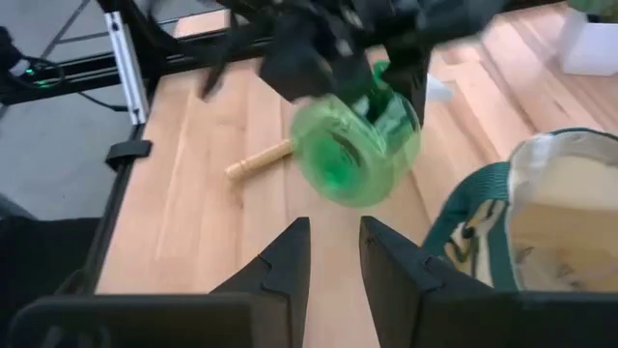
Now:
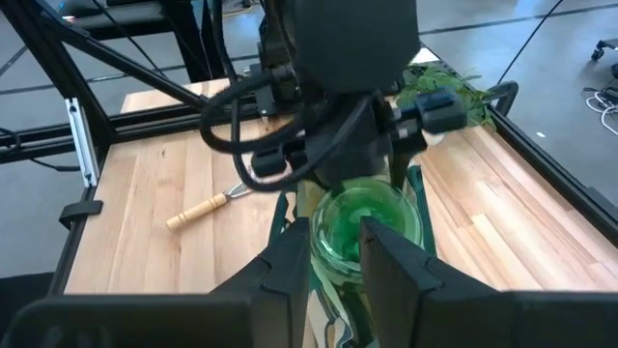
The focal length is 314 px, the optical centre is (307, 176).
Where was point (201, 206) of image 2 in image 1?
[268, 152]
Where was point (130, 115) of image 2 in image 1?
[183, 41]
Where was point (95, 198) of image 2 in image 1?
[143, 138]
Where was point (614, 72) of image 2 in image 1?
out of view
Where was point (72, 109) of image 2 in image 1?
[115, 27]
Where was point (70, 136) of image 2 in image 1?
[116, 64]
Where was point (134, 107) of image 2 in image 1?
[188, 31]
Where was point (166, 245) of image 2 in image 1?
[225, 197]
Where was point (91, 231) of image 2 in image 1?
[139, 176]
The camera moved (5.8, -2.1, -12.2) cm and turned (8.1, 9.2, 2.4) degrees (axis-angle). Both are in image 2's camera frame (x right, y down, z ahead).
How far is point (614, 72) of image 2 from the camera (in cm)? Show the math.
Match in image 1: out of view, so can't triangulate
Depth ≈ 216.1 cm
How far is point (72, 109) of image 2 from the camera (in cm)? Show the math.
Match in image 1: (115, 27)
Lens distortion: small
Without the rotation = (115, 27) rotated by (-8.1, -9.2, -2.4) degrees = (46, 74)
Parallax in y = 74 − 109 = -35 px
Pixels from centre = 74 − 176 = -102 px
Depth = (focal length × move down − pixels from centre × move ahead) ÷ parallax = (314 × (-2.1) − (-102) × (-12.2)) ÷ (-35) = (-659.4 − 1244.4) ÷ (-35) = -1903.8 ÷ (-35) = 54.4 cm
